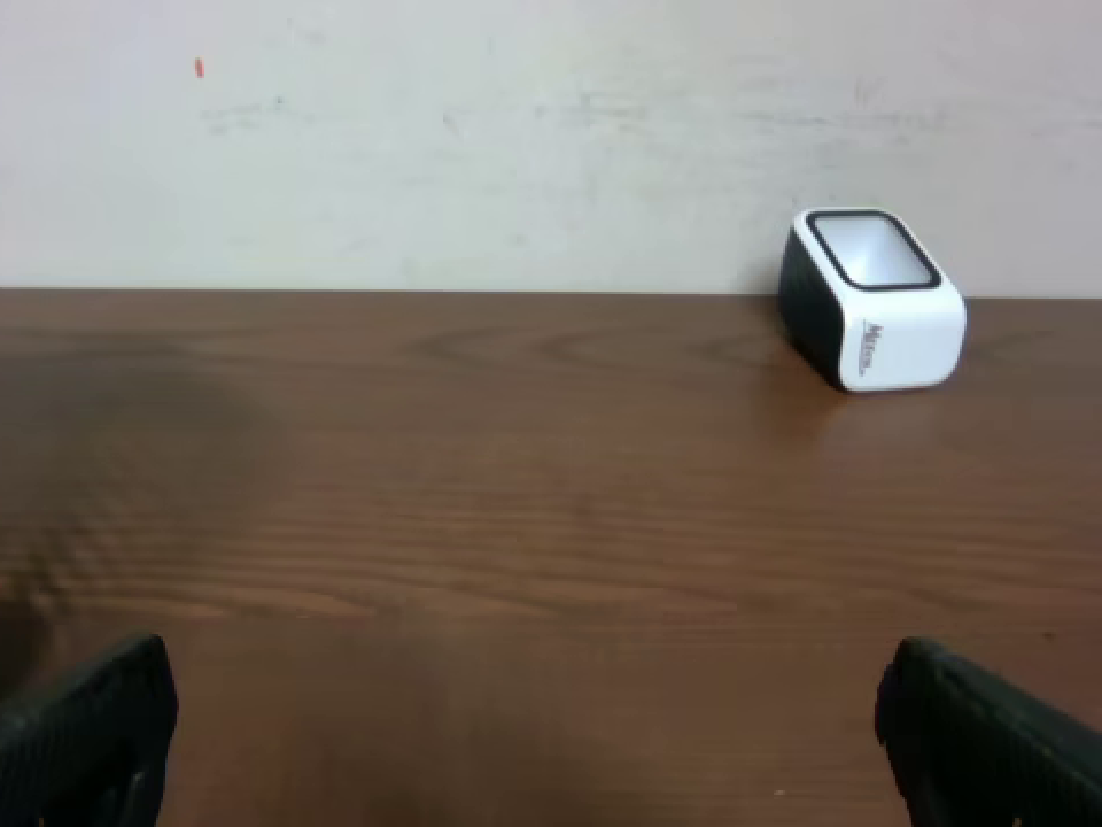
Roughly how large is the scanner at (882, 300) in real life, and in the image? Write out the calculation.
True span ≈ 12.1 cm
Edge pixels: (777, 300), (963, 300)
Span in pixels = 963 - 777 = 186 px
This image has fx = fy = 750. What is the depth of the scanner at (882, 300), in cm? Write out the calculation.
Depth = focal length · true span / span in pixels = 750 · 12.1 / 186 = 48.8 cm
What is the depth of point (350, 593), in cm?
32.7
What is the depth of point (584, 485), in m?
0.40
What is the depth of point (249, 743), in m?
0.26
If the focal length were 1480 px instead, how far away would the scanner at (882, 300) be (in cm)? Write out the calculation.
Depth = focal length · true span / span in pixels = 1480 · 12.1 / 186 = 96.3 cm
